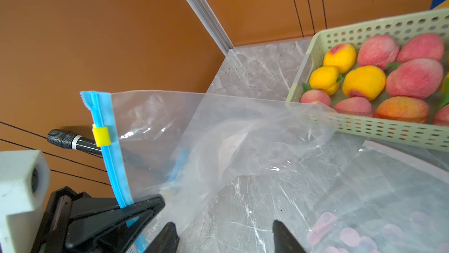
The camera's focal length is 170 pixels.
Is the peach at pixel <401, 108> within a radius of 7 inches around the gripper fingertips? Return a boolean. False
